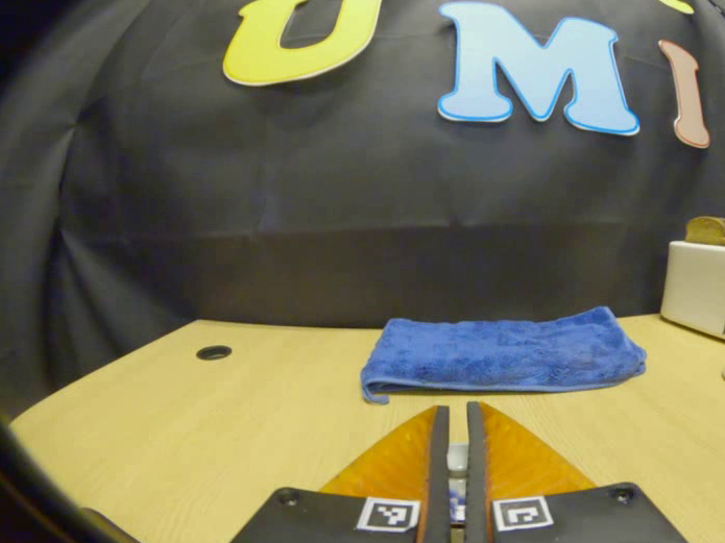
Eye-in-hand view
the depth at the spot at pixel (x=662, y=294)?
About 452 mm.

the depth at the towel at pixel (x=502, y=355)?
About 356 mm.

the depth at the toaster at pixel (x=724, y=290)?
About 273 mm.

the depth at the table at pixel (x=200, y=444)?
About 259 mm.

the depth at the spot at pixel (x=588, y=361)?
About 314 mm.

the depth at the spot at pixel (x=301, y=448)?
About 264 mm.

